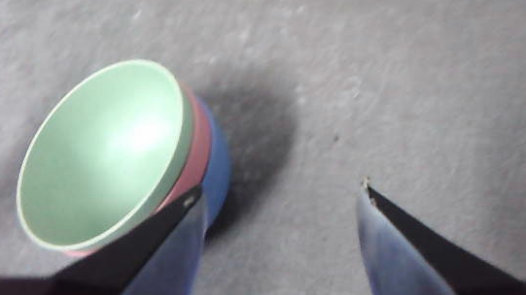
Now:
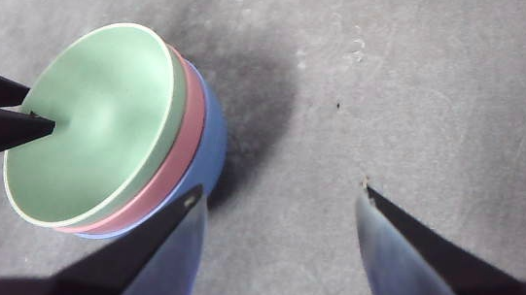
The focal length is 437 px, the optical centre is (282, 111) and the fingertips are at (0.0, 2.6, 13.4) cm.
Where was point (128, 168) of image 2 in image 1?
[138, 195]
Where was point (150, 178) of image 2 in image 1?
[158, 203]
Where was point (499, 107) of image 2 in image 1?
[487, 141]
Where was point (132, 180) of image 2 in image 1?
[142, 206]
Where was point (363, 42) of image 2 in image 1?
[359, 79]
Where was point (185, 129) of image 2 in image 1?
[193, 157]
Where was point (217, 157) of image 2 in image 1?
[221, 186]
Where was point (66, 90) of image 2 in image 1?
[79, 121]
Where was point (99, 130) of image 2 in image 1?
[109, 160]
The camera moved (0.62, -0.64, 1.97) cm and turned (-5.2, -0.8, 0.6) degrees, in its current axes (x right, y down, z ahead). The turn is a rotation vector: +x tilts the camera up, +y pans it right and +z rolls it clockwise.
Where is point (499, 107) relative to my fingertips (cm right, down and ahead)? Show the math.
Same point in image 1: (487, 141)
Lens distortion: small
With the camera's turn undone = (487, 141) rotated by (5.2, 0.8, -0.6) degrees = (494, 99)
Shift in y = 99 - 107 = -8 px, too small to triangulate
Depth ≈ 29.1 cm
Right of the camera = (x - centre x) × depth / focal length = (499 - 282) × 29.1 / 437 = 14.5 cm
Down from the camera = (y - centre y) × depth / focal length = (107 - 111) × 29.1 / 437 = -0.3 cm
Offset = (right, down, depth) - fingertips = (14.5, -0.3, 29.1) - (0.0, 2.6, 13.4) = (14.5, -2.9, 15.7) cm
If I closed now, would that point be between the fingertips? no
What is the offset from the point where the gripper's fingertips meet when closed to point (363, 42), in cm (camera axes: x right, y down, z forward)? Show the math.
Same point in image 1: (359, 79)
Lens distortion: small
With the camera's turn undone = (359, 79) rotated by (5.2, 0.8, -0.6) degrees = (366, 38)
Shift in y = 38 - 42 = -4 px, too small to triangulate
Depth ≈ 35.8 cm
Right of the camera = (x - centre x) × depth / focal length = (363 - 282) × 35.8 / 437 = 6.6 cm
Down from the camera = (y - centre y) × depth / focal length = (42 - 111) × 35.8 / 437 = -5.7 cm
Offset = (right, down, depth) - fingertips = (6.6, -5.7, 35.8) - (0.0, 2.6, 13.4) = (6.6, -8.3, 22.4) cm
If I closed now, would that point be between the fingertips? no
